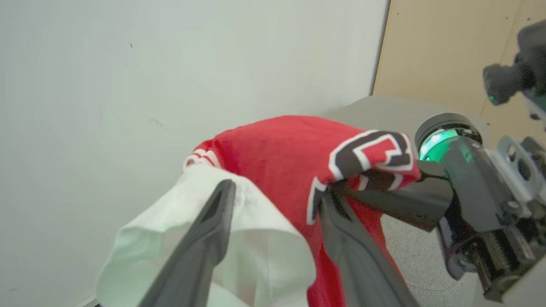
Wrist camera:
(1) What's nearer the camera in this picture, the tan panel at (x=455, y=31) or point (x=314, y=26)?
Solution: That's point (x=314, y=26).
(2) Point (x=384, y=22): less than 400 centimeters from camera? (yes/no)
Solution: Yes.
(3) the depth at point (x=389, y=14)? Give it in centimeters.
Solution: Roughly 132.5 centimeters from the viewpoint.
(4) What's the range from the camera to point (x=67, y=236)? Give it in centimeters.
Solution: Maybe 48.4 centimeters.
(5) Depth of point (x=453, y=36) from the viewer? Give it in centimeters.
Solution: Looks like 118.9 centimeters.
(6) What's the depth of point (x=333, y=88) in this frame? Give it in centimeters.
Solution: I'd estimate 121.8 centimeters.
